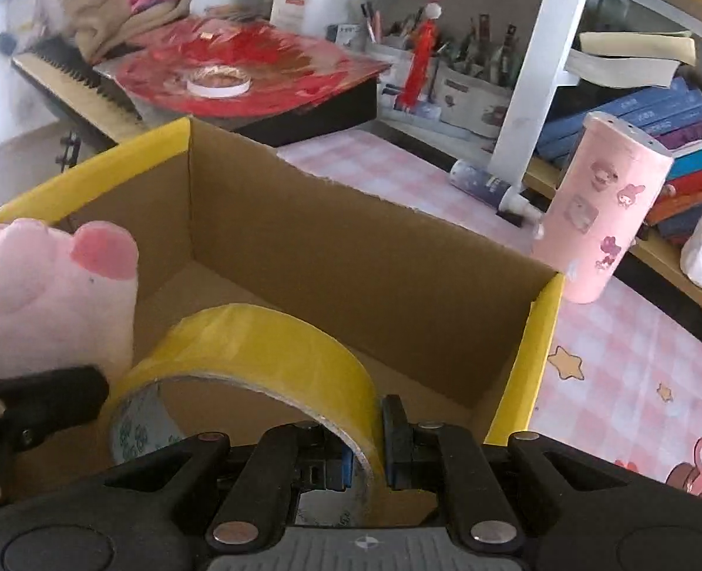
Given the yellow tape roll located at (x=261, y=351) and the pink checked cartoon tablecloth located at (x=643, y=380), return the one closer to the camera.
The yellow tape roll is closest.
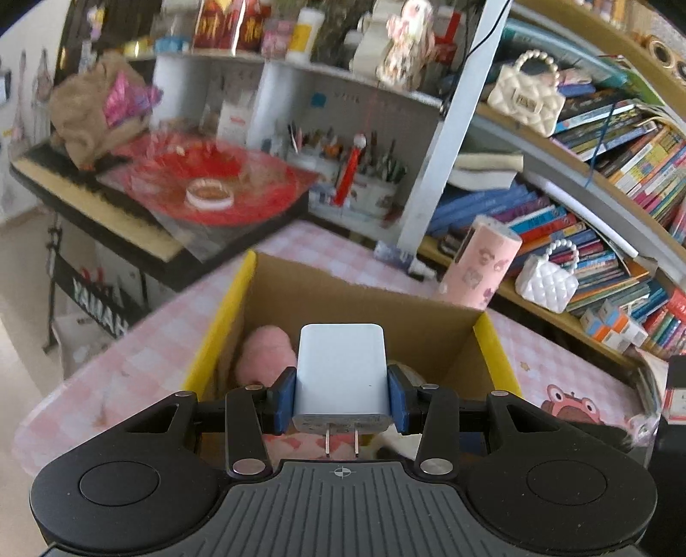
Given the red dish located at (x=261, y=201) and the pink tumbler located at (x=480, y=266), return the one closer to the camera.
The pink tumbler is closest.
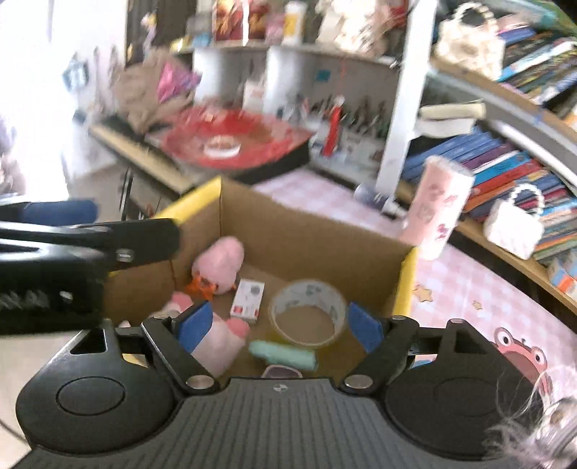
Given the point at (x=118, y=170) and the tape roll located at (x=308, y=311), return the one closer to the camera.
The tape roll located at (x=308, y=311) is closest.
